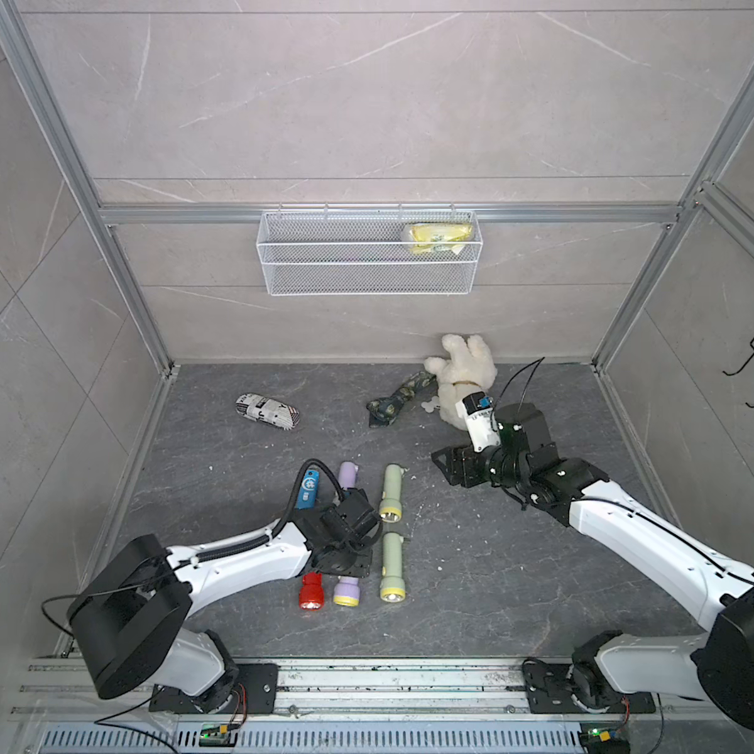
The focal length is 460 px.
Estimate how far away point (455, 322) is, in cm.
117.0
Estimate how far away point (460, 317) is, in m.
1.162
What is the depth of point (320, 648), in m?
0.796
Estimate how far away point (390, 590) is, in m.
0.824
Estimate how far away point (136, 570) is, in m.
0.451
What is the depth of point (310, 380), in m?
1.196
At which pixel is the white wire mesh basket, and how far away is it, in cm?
(401, 254), 91.3 cm
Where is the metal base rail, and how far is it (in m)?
(327, 707), 0.744 m
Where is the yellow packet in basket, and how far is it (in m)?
(430, 237), 0.863 m
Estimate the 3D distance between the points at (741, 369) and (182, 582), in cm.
96.9
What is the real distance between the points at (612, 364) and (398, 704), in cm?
99.9
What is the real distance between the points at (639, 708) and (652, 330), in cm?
77.6
